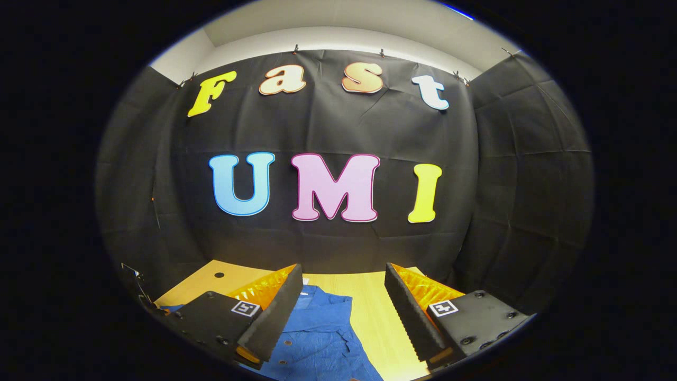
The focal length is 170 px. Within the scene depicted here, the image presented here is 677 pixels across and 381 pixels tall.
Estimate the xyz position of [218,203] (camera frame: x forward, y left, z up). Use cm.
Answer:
(64.4, 57.1, -4.7)

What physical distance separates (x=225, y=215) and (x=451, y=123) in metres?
1.25

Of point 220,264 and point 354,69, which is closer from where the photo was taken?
point 354,69

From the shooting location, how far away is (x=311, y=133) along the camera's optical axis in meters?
0.64

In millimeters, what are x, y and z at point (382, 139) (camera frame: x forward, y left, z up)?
(660, -178, 263)

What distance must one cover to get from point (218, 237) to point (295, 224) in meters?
0.44

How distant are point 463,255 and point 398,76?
117.8 centimetres

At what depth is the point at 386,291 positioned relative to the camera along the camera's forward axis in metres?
0.57

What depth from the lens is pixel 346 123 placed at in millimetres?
641

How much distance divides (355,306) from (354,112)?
33.97 inches

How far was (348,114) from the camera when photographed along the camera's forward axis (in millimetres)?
635

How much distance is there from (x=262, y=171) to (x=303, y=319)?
644 mm

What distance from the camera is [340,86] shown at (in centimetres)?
61.1

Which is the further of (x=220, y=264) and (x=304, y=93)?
(x=220, y=264)

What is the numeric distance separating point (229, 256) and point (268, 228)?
33.5 centimetres

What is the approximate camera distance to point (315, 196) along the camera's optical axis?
0.68 metres

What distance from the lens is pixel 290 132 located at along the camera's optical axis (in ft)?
2.08

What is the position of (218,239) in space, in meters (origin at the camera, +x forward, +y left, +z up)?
(0.677, 0.630, -0.262)

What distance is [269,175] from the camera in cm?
65.5

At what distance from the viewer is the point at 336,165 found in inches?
26.14

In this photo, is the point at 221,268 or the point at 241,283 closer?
the point at 241,283
